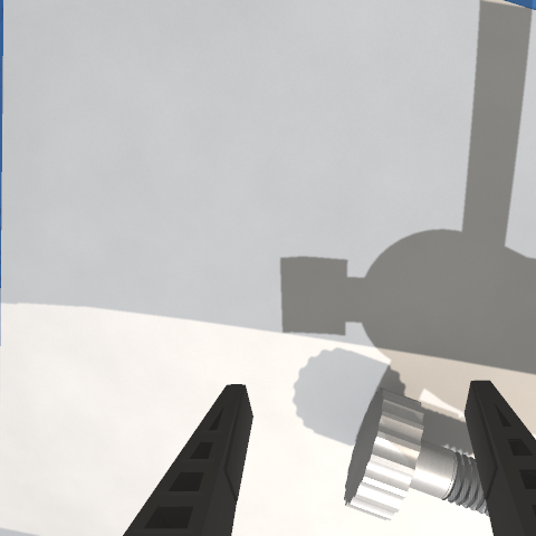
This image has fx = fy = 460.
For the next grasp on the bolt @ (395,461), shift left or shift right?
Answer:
right
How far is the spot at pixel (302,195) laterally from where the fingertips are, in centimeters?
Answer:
2.1 centimeters to the left
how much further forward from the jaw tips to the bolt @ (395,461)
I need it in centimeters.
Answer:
about 0.9 centimeters
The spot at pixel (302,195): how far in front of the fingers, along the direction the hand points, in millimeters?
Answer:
about 80 millimeters
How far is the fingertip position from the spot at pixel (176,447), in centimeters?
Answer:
about 14.9 centimeters
